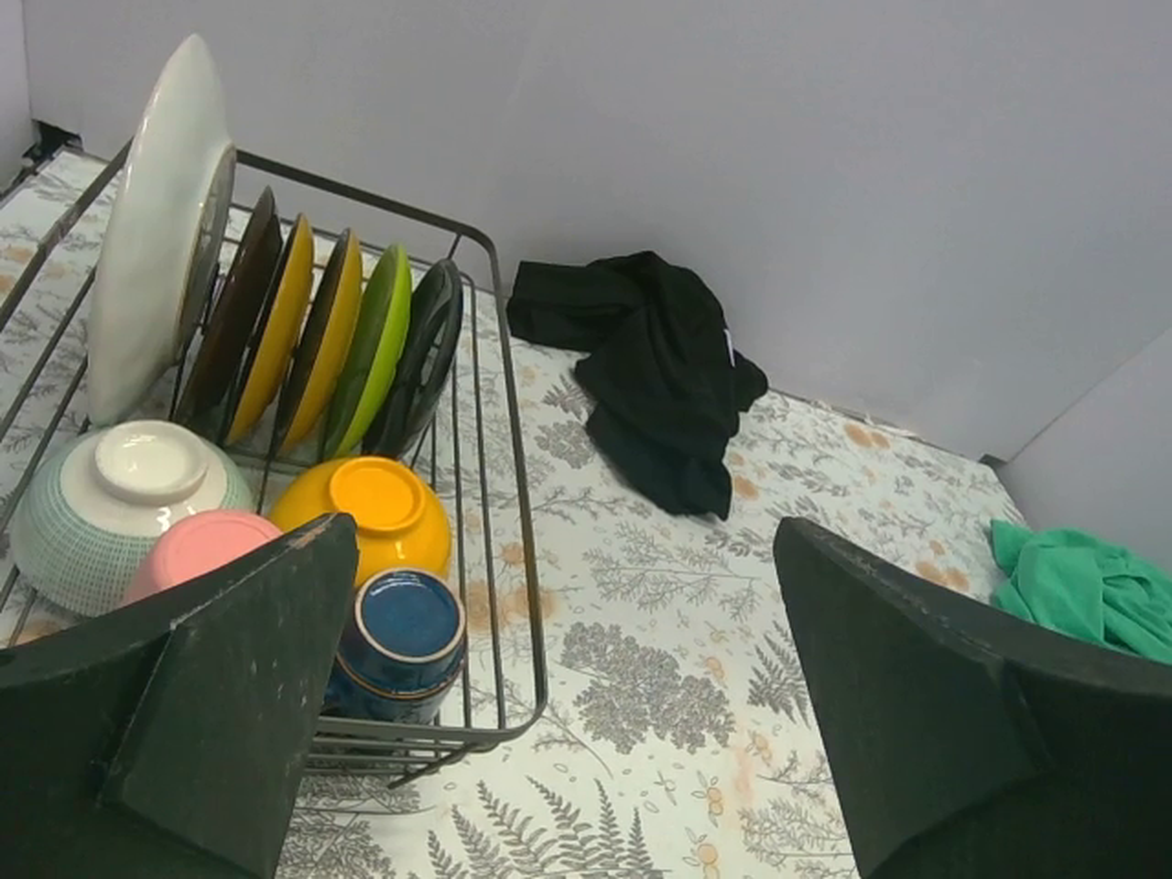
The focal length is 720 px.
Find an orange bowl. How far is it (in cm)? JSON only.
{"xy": [372, 511], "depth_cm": 37.7}
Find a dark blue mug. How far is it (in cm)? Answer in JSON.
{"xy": [405, 632], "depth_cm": 31.1}
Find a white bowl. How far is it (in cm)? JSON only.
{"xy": [116, 502], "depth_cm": 32.8}
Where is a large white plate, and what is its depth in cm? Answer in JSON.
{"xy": [162, 220], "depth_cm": 31.8}
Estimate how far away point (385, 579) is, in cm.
32.7
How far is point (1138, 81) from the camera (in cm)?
65.6
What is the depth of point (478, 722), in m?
0.410
